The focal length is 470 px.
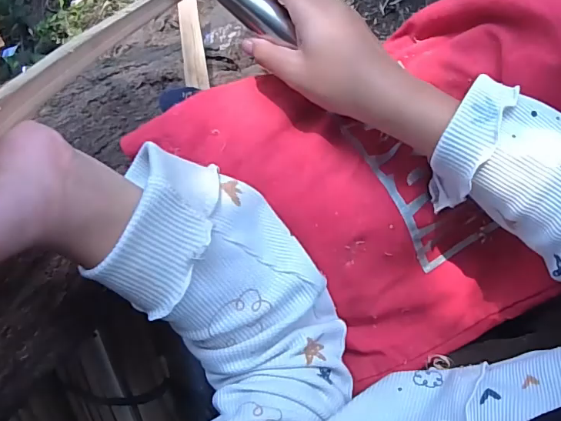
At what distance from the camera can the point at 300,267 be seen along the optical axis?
31.4 centimetres

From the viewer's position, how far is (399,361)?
0.376 meters

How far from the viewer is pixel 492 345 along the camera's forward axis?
1.171 feet

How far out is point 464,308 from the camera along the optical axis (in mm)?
368

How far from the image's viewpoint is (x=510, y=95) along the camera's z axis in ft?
0.897

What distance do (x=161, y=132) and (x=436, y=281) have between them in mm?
246

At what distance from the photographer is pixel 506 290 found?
0.351m

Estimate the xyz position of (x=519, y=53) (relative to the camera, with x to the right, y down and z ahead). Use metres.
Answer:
(0.162, -0.111, 0.285)

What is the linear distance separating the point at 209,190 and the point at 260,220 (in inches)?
1.83

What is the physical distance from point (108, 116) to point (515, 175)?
39.0 centimetres

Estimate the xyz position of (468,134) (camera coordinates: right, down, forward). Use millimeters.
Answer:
(114, -48, 272)

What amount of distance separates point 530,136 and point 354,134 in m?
0.136

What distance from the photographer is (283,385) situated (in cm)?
30.5

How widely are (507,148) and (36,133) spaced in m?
0.261

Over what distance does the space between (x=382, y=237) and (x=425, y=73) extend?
0.132m

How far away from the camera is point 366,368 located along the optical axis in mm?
380

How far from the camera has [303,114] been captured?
14.33 inches

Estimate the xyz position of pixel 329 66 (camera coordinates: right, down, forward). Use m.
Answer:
(0.030, -0.092, 0.291)
